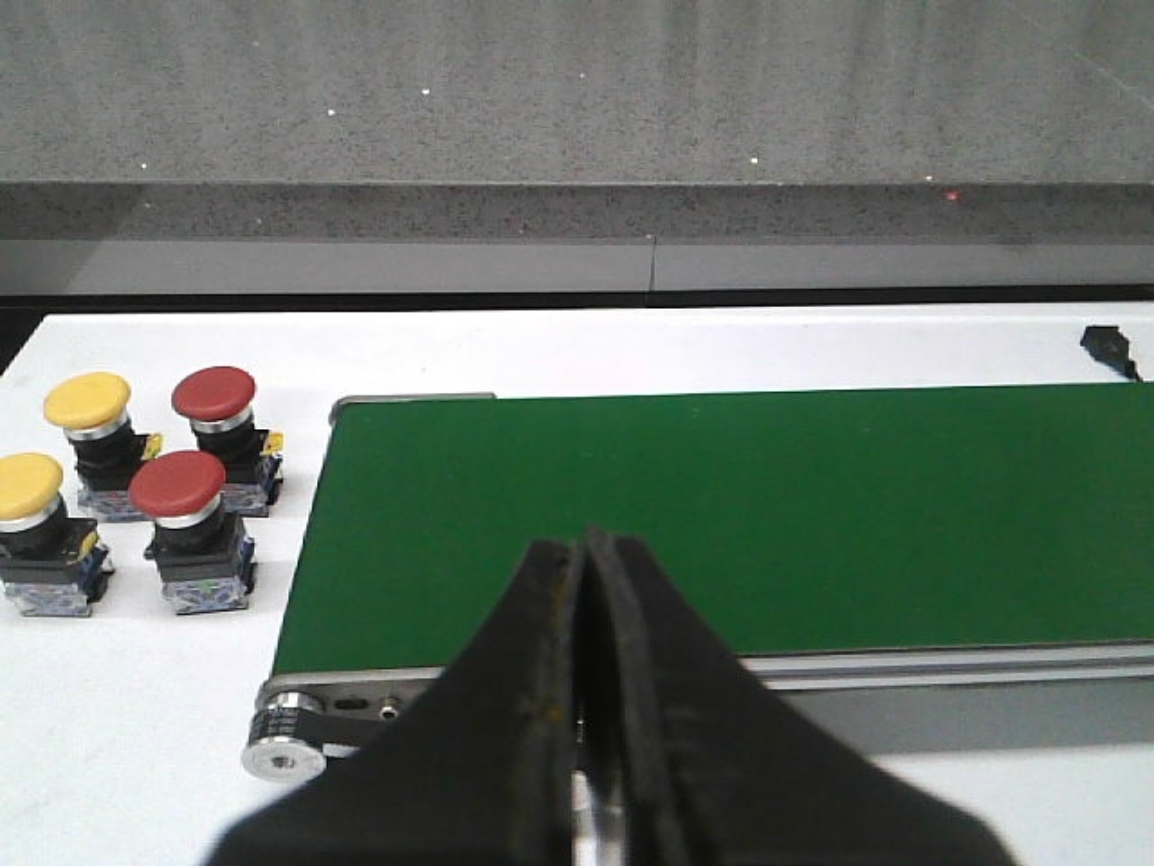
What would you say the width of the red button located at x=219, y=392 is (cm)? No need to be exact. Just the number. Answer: 4
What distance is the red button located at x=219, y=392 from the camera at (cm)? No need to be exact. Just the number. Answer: 43
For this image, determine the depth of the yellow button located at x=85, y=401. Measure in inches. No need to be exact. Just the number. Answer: 17
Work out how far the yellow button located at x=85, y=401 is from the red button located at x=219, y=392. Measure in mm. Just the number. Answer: 60
